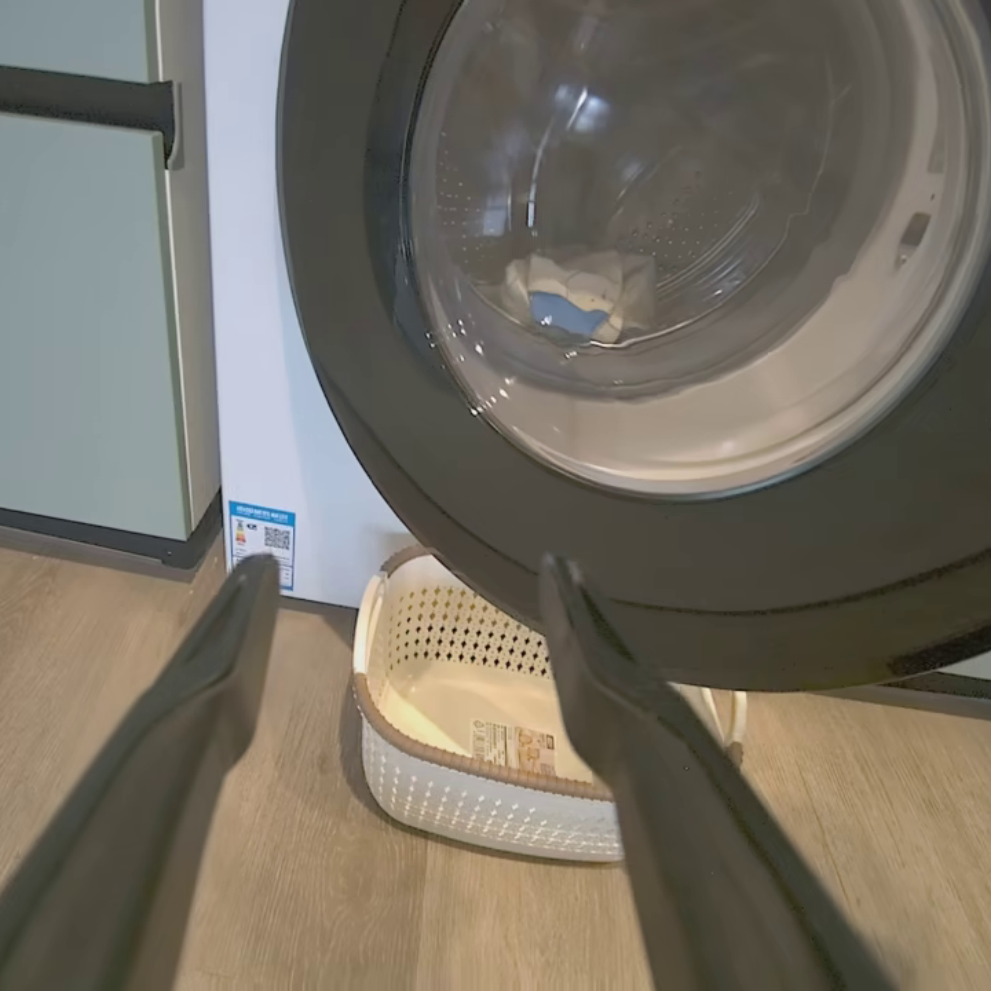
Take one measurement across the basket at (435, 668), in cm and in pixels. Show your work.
Actual size ≈ 24.7 cm
Edges: (389, 562), (516, 852)
Size in pixels = √((516 − 389)² + (852 − 562)²) = 317 px
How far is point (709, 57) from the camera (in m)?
0.392
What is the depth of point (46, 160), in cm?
46.5
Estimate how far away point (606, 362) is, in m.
0.513
